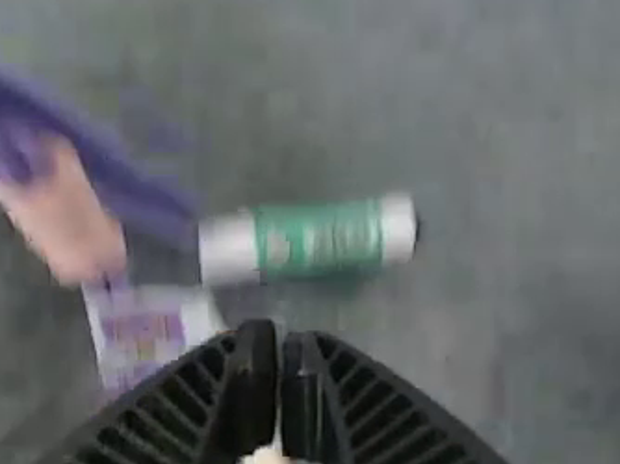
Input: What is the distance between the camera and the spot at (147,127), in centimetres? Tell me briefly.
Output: From the lens, the spot at (147,127) is about 34.4 cm away.
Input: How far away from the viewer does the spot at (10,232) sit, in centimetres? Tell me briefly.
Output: The camera sees the spot at (10,232) at a depth of 32.3 cm.
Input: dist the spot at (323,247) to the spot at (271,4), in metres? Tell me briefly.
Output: The Euclidean distance from the spot at (323,247) to the spot at (271,4) measures 0.119 m.
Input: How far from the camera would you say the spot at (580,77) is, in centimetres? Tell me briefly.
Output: Along the camera's viewing axis, the spot at (580,77) is 36.2 cm out.
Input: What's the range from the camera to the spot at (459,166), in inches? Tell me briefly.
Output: Relative to the camera, the spot at (459,166) sits at a depth of 13.6 in.
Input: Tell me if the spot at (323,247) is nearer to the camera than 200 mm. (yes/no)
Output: No.
